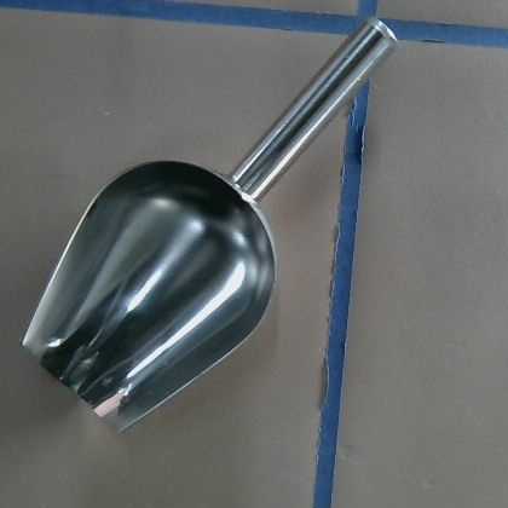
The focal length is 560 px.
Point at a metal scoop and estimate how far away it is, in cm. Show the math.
Location: (162, 281)
Edges: (59, 379), (395, 44)
Apparent size = sqrt((395 - 59)^2 + (379 - 44)^2) = 474 px
Actual size: about 23.3 cm
Depth = focal length * actual size / apparent size = 560 * 23.3 / 474 = 27.5 cm
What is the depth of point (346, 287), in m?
0.302
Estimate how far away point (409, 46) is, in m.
0.294
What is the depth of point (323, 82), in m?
0.245
